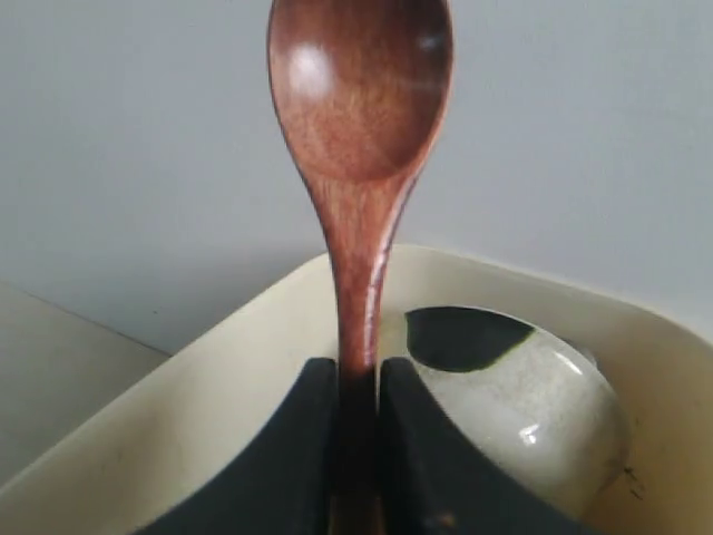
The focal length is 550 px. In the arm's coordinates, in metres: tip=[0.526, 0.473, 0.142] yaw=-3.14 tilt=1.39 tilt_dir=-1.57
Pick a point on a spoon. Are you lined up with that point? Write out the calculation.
Spoon: at (359, 89)
Where the gripper would land if it went straight down: (360, 399)
Gap right in the image ≈ -0.002 m
Gap up in the image ≈ 0.023 m
Image right, in the arm's axes = (cos(yaw), sin(yaw)) = (cos(-3.14), sin(-3.14)) = (-1.000, -0.002)
Image up, in the arm's axes = (-sin(yaw), cos(yaw)) = (0.002, -1.000)
Move = gap right * image right + gap up * image up = -0.002 * (-1.000, -0.002) + 0.023 * (0.002, -1.000) = (0.002, -0.023) m
New position = tip + move = (0.526, 0.473) + (0.002, -0.023) = (0.528, 0.450) m
Length of the move = sqrt(0.002^2 + (-0.023)^2) = 0.023 m
Lined up (within 0.02 m)? 0.023 >= 0.02, so no
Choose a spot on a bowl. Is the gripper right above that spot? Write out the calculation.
Bowl: at (525, 412)
Where the gripper would land if it went straight down: (360, 399)
Gap right in the image ≈ 0.066 m
Gap up in the image ≈ 0.062 m (measured in the arm's xy plane; from this camera angle, the point appears below the landing spot)
Image right, in the arm's axes = (cos(yaw), sin(yaw)) = (cos(-3.14), sin(-3.14)) = (-1.000, -0.002)
Image up, in the arm's axes = (-sin(yaw), cos(yaw)) = (0.002, -1.000)
Move = gap right * image right + gap up * image up = 0.066 * (-1.000, -0.002) + 0.062 * (0.002, -1.000) = (-0.066, -0.062) m
New position = tip + move = (0.526, 0.473) + (-0.066, -0.062) = (0.460, 0.411) m
Length of the move = sqrt((-0.066)^2 + (-0.062)^2) = 0.091 m
Lined up (within 0.02 m)? 0.091 >= 0.02, so no
